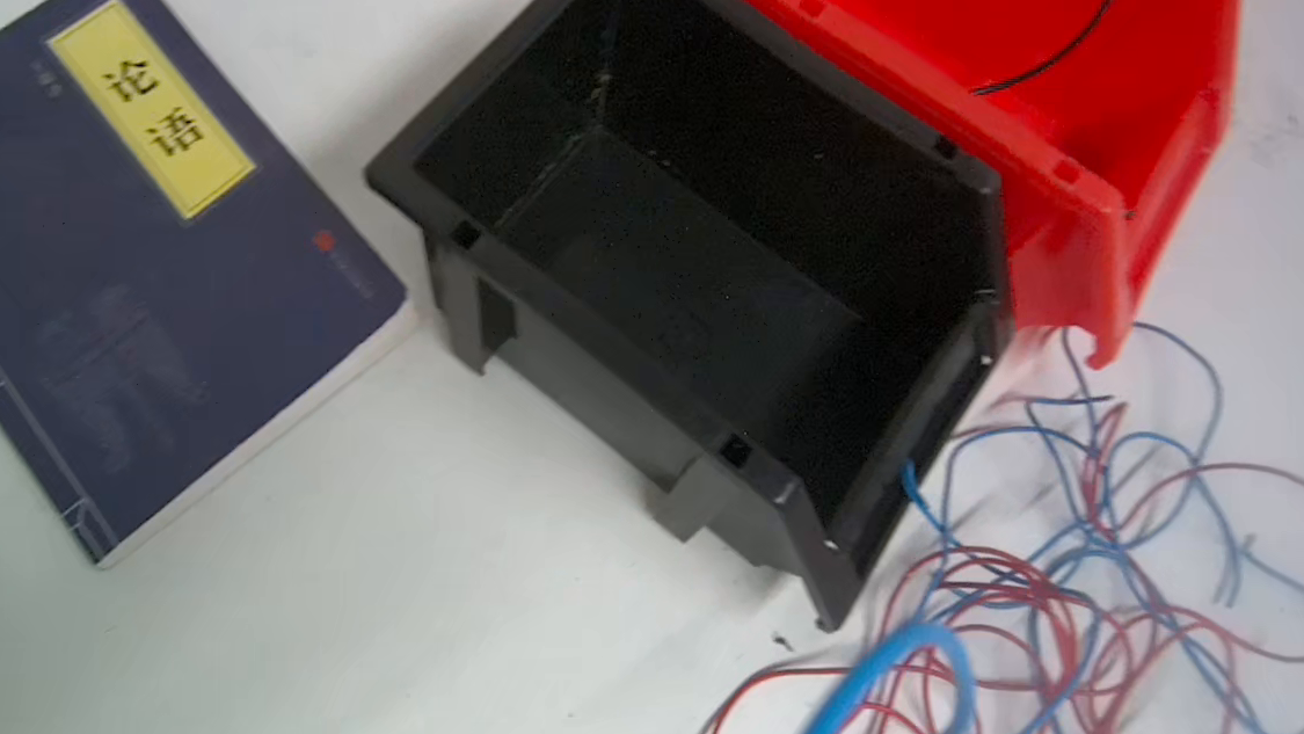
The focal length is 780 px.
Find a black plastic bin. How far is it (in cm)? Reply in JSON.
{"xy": [716, 241], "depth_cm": 30.0}
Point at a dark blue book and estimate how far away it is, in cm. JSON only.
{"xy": [137, 270], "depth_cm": 27.0}
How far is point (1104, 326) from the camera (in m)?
0.257
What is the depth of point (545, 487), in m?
0.268
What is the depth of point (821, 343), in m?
0.290
